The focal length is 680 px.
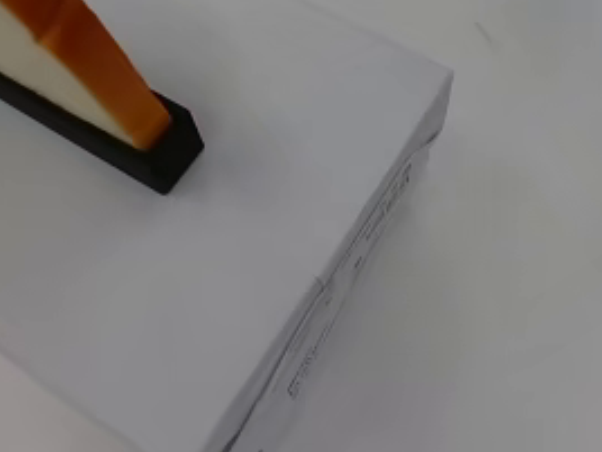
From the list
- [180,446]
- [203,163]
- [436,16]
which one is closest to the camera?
[180,446]

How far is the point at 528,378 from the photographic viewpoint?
37.7cm

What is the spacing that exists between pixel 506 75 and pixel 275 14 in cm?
18.1

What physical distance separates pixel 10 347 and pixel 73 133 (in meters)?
0.098

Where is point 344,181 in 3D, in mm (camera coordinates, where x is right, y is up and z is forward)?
(20, 21, 312)

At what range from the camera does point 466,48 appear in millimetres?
462

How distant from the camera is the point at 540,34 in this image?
46.3cm

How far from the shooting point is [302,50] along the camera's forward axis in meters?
0.341

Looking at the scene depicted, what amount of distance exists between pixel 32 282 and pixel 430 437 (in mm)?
217

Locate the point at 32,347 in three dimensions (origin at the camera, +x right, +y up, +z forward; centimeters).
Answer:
(-11.4, -5.2, 29.5)

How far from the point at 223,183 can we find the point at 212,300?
56 millimetres

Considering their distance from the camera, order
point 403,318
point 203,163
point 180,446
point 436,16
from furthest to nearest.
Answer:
point 436,16 → point 403,318 → point 203,163 → point 180,446

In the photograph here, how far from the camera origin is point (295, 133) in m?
0.323

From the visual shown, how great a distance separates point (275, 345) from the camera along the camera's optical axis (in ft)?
0.942

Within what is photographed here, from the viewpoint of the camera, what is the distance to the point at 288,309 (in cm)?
29.0

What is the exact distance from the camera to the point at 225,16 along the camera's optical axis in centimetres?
35.3

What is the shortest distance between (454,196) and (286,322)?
0.179 meters

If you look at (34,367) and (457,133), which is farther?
(457,133)

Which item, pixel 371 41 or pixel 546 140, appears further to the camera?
pixel 546 140

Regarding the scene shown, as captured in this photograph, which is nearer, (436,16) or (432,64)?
(432,64)

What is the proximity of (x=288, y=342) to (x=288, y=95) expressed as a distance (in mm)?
120

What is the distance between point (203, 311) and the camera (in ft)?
0.960

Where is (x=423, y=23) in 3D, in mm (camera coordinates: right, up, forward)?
(85, 140, 471)
